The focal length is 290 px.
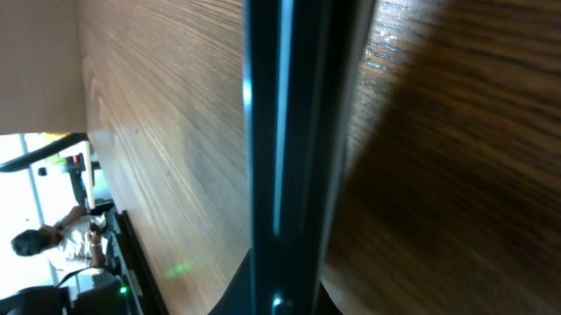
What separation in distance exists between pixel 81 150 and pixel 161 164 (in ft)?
6.87

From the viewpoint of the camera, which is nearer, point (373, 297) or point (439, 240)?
point (439, 240)

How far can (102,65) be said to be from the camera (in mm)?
456

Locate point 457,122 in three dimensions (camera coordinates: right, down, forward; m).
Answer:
(0.049, -0.009, 0.077)

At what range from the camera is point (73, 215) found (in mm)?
2326

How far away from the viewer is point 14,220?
238.4cm

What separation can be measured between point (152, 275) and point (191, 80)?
30.7 centimetres

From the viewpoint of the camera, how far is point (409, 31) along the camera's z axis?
0.08 metres

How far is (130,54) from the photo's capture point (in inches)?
12.69

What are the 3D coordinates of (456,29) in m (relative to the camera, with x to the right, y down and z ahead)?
(0.047, -0.034, 0.074)

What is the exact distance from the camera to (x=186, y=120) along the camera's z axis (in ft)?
0.72

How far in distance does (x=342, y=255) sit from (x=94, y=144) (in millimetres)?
730

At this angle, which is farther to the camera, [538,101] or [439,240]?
[439,240]

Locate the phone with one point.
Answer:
[285, 131]

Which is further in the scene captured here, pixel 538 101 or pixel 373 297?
pixel 373 297

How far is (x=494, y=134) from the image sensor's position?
0.07 metres

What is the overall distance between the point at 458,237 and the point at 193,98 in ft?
0.59

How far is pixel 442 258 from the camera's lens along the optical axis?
8.5 centimetres
